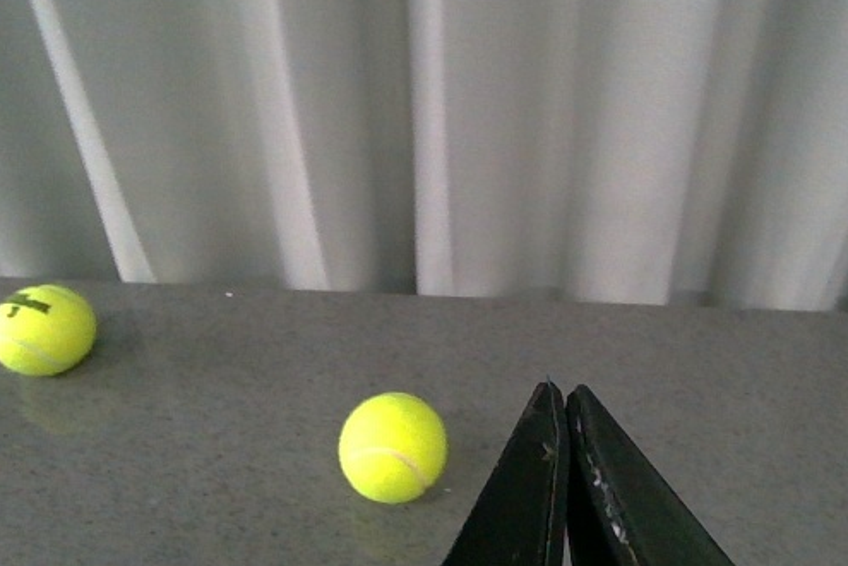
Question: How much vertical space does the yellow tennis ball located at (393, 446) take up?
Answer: 65 mm

